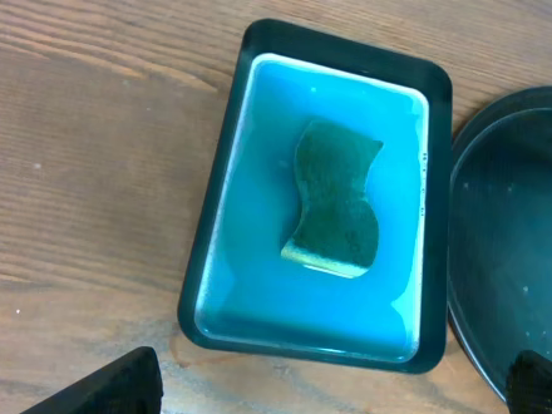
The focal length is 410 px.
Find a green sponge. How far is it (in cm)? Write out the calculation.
Pixel: (330, 245)
Endpoints: (326, 271), (347, 128)
Apparent size = √((347 − 326)² + (271 − 128)²) = 145 px
True size ≈ 11.7 cm
Depth = focal length × true size ÷ apparent size = 410 × 11.7 ÷ 145 = 33.1 cm
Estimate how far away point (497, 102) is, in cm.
39.9
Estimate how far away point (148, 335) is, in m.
0.28
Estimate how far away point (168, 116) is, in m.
0.34
